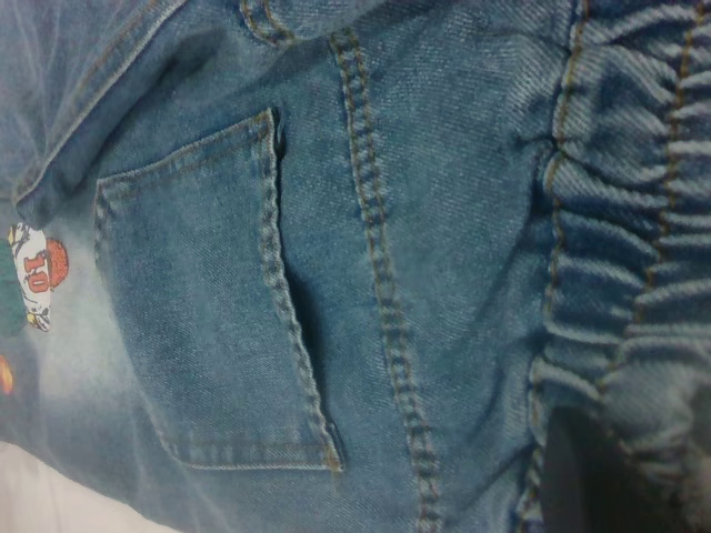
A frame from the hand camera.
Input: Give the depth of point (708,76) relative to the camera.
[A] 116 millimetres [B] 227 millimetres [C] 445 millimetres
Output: [A]
